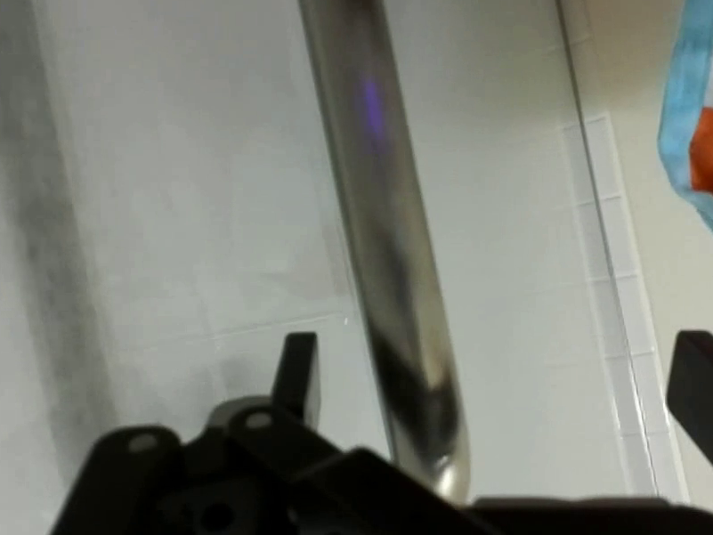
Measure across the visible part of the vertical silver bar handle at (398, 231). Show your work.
Physical size ≈ 2.0 cm
Edges: (347, 242), (428, 226)
Size in pixels = √((428 - 347)² + (242 - 226)²) = 83 px
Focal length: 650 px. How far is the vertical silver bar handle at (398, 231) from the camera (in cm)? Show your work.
Distance = focal length · physical size / size in pixels = 650 · 2.0 / 83 = 15.7 cm
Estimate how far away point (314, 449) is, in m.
0.11
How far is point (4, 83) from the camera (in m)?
0.20
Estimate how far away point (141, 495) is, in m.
0.10
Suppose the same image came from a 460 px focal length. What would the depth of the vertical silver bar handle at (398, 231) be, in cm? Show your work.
Distance = focal length · physical size / size in pixels = 460 · 2.0 / 83 = 11.1 cm
